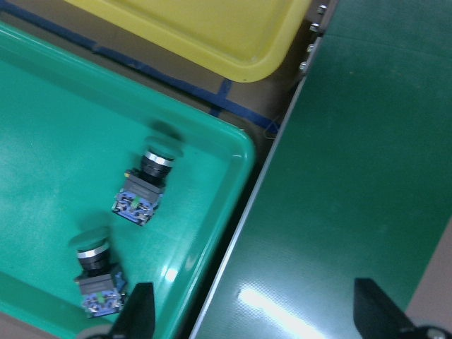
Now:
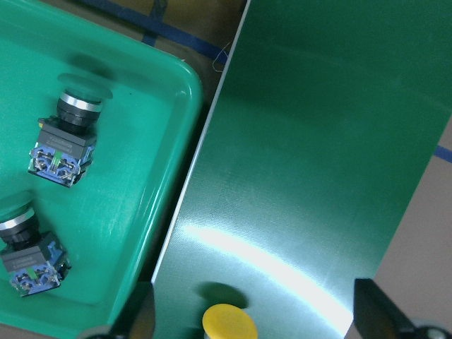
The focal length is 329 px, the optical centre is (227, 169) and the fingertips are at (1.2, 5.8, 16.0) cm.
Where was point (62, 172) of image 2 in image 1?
[137, 213]
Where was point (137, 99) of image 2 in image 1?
[200, 158]
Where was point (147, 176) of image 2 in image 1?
[203, 221]
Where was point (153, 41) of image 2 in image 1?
[218, 113]
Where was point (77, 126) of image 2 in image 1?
[154, 177]
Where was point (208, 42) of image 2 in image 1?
[262, 115]
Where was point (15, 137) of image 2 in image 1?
[104, 183]
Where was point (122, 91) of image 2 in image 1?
[190, 151]
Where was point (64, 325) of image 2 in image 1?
out of view
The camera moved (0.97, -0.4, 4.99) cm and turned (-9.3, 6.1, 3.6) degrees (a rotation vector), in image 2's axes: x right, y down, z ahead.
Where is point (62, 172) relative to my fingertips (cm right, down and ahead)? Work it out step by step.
In image 1: (137, 213)
Lens distortion: small
Without the rotation = (137, 213) rotated by (9.3, -6.1, -3.6) degrees = (101, 167)
Shift in x = 101 − 62 = 39 px
Pixels from centre = 101 − 227 = -126 px
Depth = (focal length × move right − pixels from centre × move ahead) ÷ shift = (329 × 0.97 − (-126) × 4.99) ÷ 39 = (319.13 − (-628.74)) ÷ 39 = 947.87 ÷ 39 = 24.3 cm
Right of the camera = (x − centre x) × depth ÷ focal length = (62 − 227) × 24.3 ÷ 329 = -12.2 cm
Down from the camera = (y − centre y) × depth ÷ focal length = (172 − 169) × 24.3 ÷ 329 = 0.2 cm
Offset = (right, down, depth) − fingertips = (-12.2, 0.2, 24.3) − (1.2, 5.8, 16.0) = (-13.4, -5.6, 8.3) cm
Is that point where the fingertips would close? no
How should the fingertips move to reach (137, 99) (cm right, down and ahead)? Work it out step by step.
In image 1: (200, 158)
Lens distortion: small
Without the rotation = (200, 158) rotated by (9.3, -6.1, -3.6) degrees = (161, 106)
Shift in x = 161 − 137 = 24 px
Pixels from centre = 161 − 227 = -66 px
Depth = (focal length × move right − pixels from centre × move ahead) ÷ shift = (329 × 0.97 − (-66) × 4.99) ÷ 24 = (319.13 − (-329.34)) ÷ 24 = 648.47 ÷ 24 = 27.0 cm
Right of the camera = (x − centre x) × depth ÷ focal length = (137 − 227) × 27.0 ÷ 329 = -7.4 cm
Down from the camera = (y − centre y) × depth ÷ focal length = (99 − 169) × 27.0 ÷ 329 = -5.7 cm
Offset = (right, down, depth) − fingertips = (-7.4, -5.7, 27.0) − (1.2, 5.8, 16.0) = (-8.6, -11.5, 11.0) cm
Is that point where the fingertips would close? no
